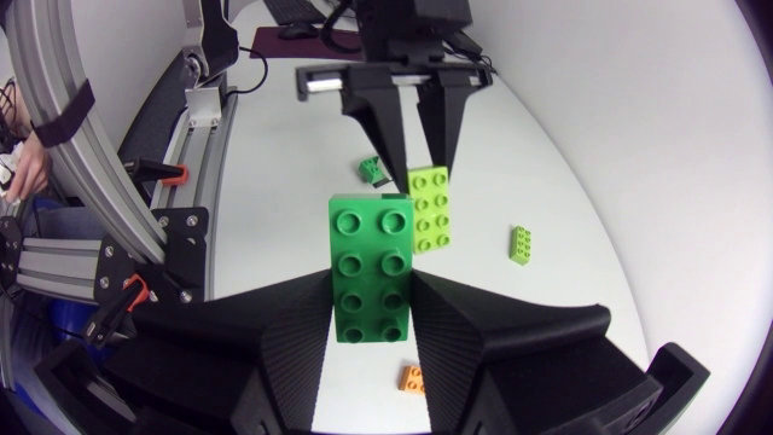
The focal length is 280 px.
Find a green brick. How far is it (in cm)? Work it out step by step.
Location: (373, 268)
Endpoints: (331, 268), (411, 268)
Size in the image = 411 - 331 = 80 px
Physical size: about 3.0 cm
Depth = focal length * physical size / size in the image = 280 * 3.0 / 80 = 10.5 cm
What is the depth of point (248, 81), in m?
0.51
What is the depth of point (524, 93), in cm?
82.7
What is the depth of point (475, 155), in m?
0.55
